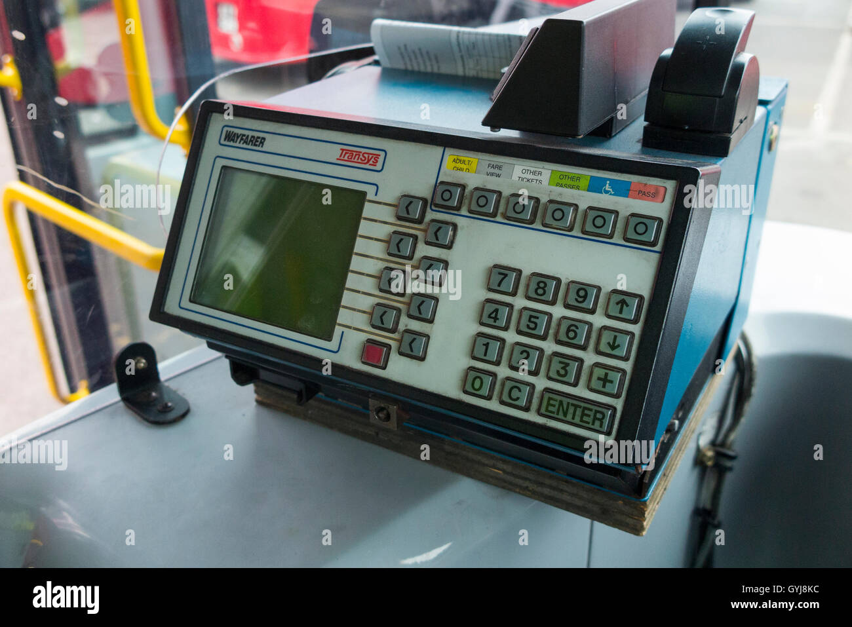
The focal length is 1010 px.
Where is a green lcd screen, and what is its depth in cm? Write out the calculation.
Pixel: (278, 249)
Opposite edges: (190, 297), (366, 197)
Apparent span = sqrt((366 - 190)^2 + (297 - 197)^2) = 202 px
Physical span ≈ 10.2 cm
Distance = focal length * physical span / apparent span = 1010 * 10.2 / 202 = 51.0 cm
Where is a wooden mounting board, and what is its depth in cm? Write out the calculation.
Pixel: (497, 463)
Opposite edges: (255, 399), (664, 491)
Apparent span = sqrt((664 - 255)^2 + (491 - 399)^2) = 419 px
Physical span ≈ 21.8 cm
Distance = focal length * physical span / apparent span = 1010 * 21.8 / 419 = 52.5 cm
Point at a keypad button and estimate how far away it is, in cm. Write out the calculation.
Pixel: (576, 411)
Opposite edges: (540, 401), (612, 420)
Apparent span = sqrt((612 - 540)^2 + (420 - 401)^2) = 74 px
Physical span ≈ 3.3 cm
Distance = focal length * physical span / apparent span = 1010 * 3.3 / 74 = 45.0 cm
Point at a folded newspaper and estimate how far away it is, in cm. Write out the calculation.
Pixel: (450, 47)
Opposite edges: (373, 47), (520, 47)
Apparent span = 520 - 373 = 147 px
Physical span ≈ 8.7 cm
Distance = focal length * physical span / apparent span = 1010 * 8.7 / 147 = 59.8 cm
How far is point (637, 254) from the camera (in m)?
0.44
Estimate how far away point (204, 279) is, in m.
0.53
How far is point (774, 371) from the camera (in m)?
0.73
